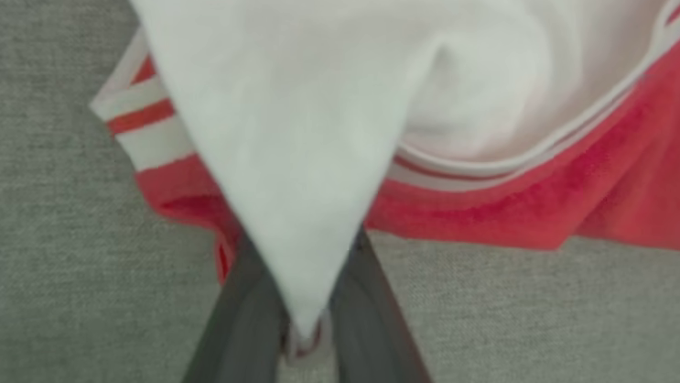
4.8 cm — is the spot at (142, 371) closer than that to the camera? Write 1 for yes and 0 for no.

0

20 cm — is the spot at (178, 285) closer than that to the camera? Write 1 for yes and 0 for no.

1

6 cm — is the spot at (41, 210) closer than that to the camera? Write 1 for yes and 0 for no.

0

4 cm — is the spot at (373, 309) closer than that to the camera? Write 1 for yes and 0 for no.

0

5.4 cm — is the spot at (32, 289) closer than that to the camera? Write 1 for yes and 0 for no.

0

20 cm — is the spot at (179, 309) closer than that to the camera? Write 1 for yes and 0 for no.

1

